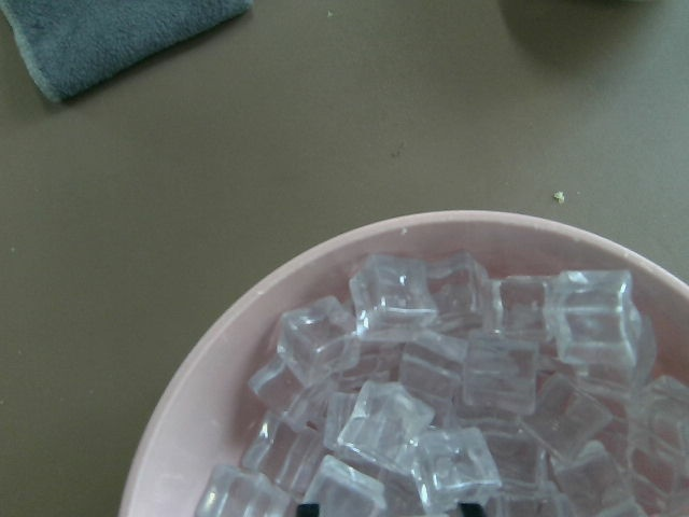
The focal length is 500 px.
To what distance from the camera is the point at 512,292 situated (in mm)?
167

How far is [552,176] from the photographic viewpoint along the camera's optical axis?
0.840ft

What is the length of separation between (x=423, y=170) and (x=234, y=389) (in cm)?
14.7

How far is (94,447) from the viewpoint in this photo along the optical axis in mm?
239

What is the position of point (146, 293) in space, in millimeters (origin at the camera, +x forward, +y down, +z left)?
(252, 19, 101)

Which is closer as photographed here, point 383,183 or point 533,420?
point 533,420

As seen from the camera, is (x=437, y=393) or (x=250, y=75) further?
(x=250, y=75)

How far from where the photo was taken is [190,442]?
0.162 meters

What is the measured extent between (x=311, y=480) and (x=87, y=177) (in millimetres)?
195

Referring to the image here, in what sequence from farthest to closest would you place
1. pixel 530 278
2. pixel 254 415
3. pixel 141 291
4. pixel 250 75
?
pixel 250 75
pixel 141 291
pixel 254 415
pixel 530 278

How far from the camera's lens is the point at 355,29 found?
0.904 feet

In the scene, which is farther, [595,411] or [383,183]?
[383,183]

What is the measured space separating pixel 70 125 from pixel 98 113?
0.054 ft

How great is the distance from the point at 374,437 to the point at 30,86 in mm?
264

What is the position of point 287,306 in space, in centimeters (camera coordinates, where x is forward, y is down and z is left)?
(16.8, 1.7, 2.0)

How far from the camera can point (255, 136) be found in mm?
266

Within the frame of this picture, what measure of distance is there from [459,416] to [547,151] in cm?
15.2

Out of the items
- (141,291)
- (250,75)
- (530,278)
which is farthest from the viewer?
(250,75)

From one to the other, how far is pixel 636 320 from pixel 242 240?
178mm

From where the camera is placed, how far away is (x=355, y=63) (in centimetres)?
27.2

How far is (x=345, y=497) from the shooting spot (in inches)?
6.66

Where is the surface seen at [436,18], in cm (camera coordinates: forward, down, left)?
(27.5, -13.2, -5.0)

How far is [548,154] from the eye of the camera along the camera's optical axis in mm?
258
